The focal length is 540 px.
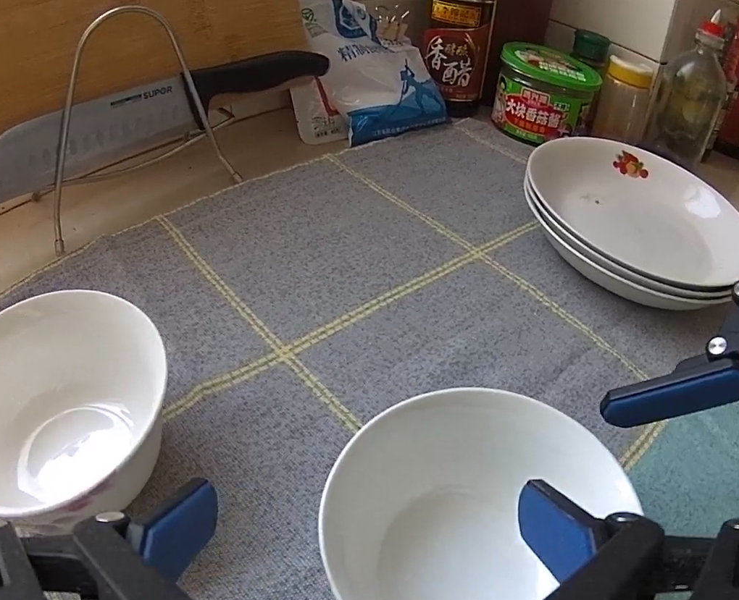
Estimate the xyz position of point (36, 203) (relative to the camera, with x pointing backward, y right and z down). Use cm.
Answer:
(-37.8, -27.1, -8.6)

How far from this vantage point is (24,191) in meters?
0.301

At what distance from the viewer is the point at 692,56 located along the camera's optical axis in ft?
1.385

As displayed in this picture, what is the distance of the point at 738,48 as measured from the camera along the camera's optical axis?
0.456m

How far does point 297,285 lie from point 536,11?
0.444 m

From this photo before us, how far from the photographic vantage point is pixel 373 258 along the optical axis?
33.8 cm

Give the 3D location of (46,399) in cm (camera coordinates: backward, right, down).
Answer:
(-21.8, -15.2, 4.3)

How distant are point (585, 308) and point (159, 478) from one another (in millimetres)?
262

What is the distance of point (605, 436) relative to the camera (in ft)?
0.811

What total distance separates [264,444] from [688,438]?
0.726 feet

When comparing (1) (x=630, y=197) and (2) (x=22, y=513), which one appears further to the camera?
(1) (x=630, y=197)

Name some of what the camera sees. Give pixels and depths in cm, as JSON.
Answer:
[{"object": "grey checked mat", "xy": [374, 277], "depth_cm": 32.4}, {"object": "white bowl", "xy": [447, 524], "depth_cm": 17.3}, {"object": "knife", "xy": [143, 112], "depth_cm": 33.9}, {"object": "cutting board", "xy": [62, 32], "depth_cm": 28.8}]

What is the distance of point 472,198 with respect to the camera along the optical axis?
1.329ft

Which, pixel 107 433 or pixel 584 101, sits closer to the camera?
pixel 107 433

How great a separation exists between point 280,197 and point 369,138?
0.402 ft

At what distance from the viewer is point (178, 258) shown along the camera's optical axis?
328mm

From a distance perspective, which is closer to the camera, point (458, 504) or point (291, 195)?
point (458, 504)

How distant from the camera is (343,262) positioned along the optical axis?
1.094 ft
